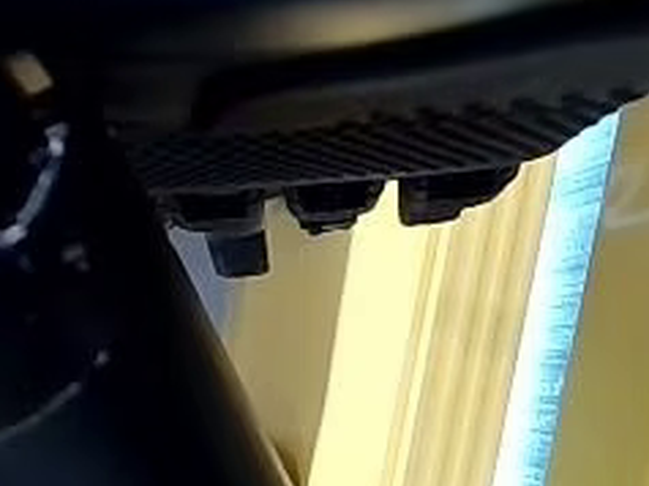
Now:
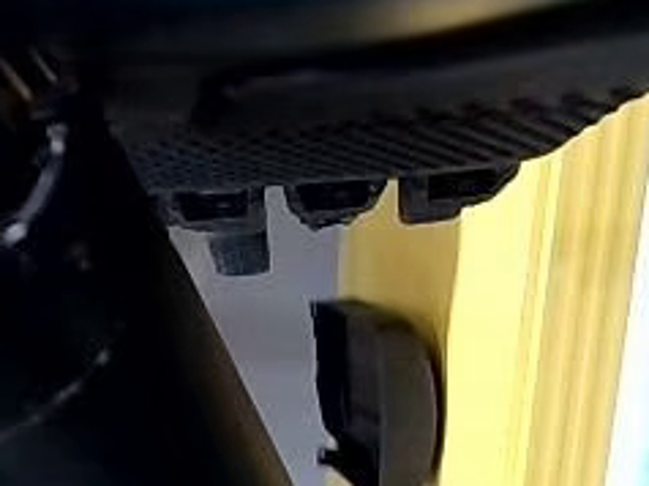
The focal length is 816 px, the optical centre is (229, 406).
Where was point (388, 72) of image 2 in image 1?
on the gripper
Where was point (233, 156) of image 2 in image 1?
on the gripper
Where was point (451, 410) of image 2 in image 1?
out of view
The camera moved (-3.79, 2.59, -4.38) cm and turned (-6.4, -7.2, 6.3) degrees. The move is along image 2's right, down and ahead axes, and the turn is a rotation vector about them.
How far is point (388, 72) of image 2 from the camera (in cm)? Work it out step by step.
In image 1: it moves with the camera, so can't triangulate
Depth: about 6.1 cm
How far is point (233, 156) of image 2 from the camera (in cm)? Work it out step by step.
In image 1: it moves with the camera, so can't triangulate
Depth: about 7.8 cm
